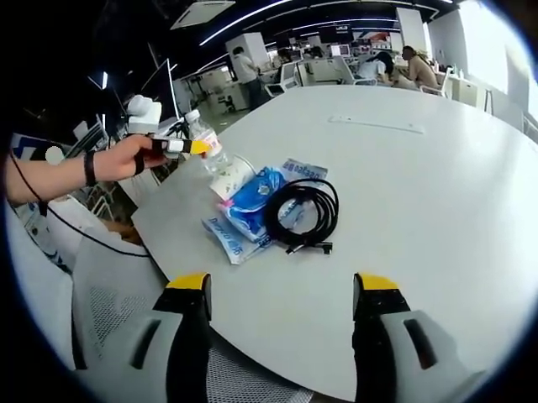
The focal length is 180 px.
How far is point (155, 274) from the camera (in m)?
0.26
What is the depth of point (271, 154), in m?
0.43
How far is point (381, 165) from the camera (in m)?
0.30
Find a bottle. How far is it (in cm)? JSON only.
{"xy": [215, 159], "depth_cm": 38.8}
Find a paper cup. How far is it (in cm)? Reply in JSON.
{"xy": [239, 171], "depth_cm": 31.7}
